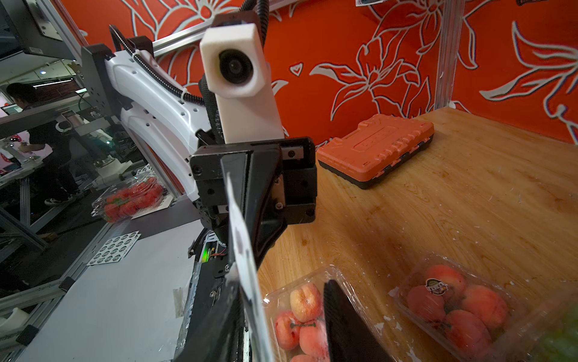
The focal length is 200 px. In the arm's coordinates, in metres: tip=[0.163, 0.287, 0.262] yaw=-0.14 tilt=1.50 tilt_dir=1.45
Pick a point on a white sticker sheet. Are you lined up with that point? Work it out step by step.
White sticker sheet: pixel (243, 251)
Where the gripper would land, going straight down: below the image
Offset right in the image: about -0.011 m
Offset up in the image: about 0.004 m
Image right, in the arm's axes = (cos(yaw), sin(yaw)) = (cos(-0.14), sin(-0.14)) = (0.990, -0.140)
Image up, in the arm's axes = (-sin(yaw), cos(yaw)) = (0.140, 0.990)
Move = offset right * image right + offset up * image up = -0.011 * (0.990, -0.140) + 0.004 * (0.140, 0.990) = (-0.010, 0.005) m
New position = tip + move = (0.163, 0.287) + (-0.010, 0.005) = (0.153, 0.292) m
Distance to move = sqrt((-0.010)^2 + 0.005^2) = 0.011 m
Lined up (within 0.02 m)? 0.011 < 0.02, so yes
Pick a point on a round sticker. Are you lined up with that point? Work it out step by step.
Round sticker: pixel (436, 286)
Where the gripper would land, going straight down: below the image
Offset right in the image: about 0.146 m
Offset up in the image: about 0.101 m
Image right, in the arm's axes = (cos(yaw), sin(yaw)) = (cos(-0.14), sin(-0.14)) = (0.990, -0.140)
Image up, in the arm's axes = (-sin(yaw), cos(yaw)) = (0.140, 0.990)
Move = offset right * image right + offset up * image up = 0.146 * (0.990, -0.140) + 0.101 * (0.140, 0.990) = (0.159, 0.080) m
New position = tip + move = (0.163, 0.287) + (0.159, 0.080) = (0.322, 0.367) m
Distance to move = sqrt(0.159^2 + 0.080^2) = 0.178 m
Lined up (within 0.02 m)? 0.178 >= 0.02, so no
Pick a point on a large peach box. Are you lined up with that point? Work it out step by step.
Large peach box: pixel (299, 316)
Where the gripper would land, going straight down: below the image
Offset right in the image: about -0.032 m
Offset up in the image: about 0.082 m
Image right, in the arm's axes = (cos(yaw), sin(yaw)) = (cos(-0.14), sin(-0.14)) = (0.990, -0.140)
Image up, in the arm's axes = (-sin(yaw), cos(yaw)) = (0.140, 0.990)
Move = offset right * image right + offset up * image up = -0.032 * (0.990, -0.140) + 0.082 * (0.140, 0.990) = (-0.020, 0.086) m
New position = tip + move = (0.163, 0.287) + (-0.020, 0.086) = (0.143, 0.373) m
Distance to move = sqrt((-0.020)^2 + 0.086^2) = 0.088 m
Lined up (within 0.02 m)? 0.088 >= 0.02, so no
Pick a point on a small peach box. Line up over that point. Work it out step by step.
Small peach box: pixel (453, 310)
Where the gripper would land, going straight down: below the image
Offset right in the image: about 0.154 m
Offset up in the image: about 0.078 m
Image right, in the arm's axes = (cos(yaw), sin(yaw)) = (cos(-0.14), sin(-0.14)) = (0.990, -0.140)
Image up, in the arm's axes = (-sin(yaw), cos(yaw)) = (0.140, 0.990)
Move = offset right * image right + offset up * image up = 0.154 * (0.990, -0.140) + 0.078 * (0.140, 0.990) = (0.163, 0.056) m
New position = tip + move = (0.163, 0.287) + (0.163, 0.056) = (0.326, 0.343) m
Distance to move = sqrt(0.163^2 + 0.056^2) = 0.172 m
Lined up before moving (within 0.02 m)? 0.172 >= 0.02, so no
